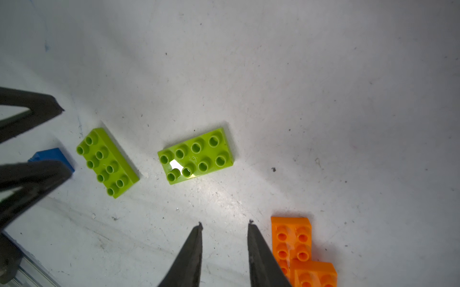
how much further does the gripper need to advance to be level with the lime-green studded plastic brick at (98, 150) 7.6 centimetres
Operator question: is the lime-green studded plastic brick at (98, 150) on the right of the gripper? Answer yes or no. no
